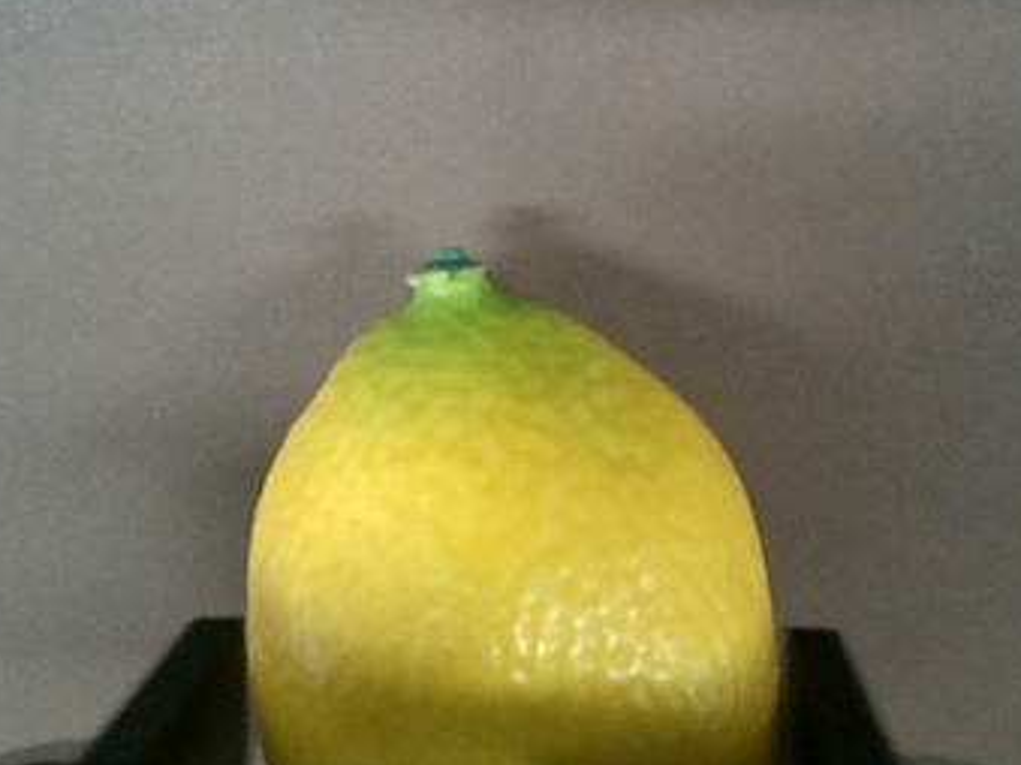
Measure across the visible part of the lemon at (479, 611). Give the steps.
Physical span ≈ 5.8 cm
Endpoints: (251, 611), (772, 611)
Apparent span = 772 − 251 = 521 px
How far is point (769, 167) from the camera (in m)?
0.154
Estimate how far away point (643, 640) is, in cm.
11.7
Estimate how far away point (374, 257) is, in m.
0.157
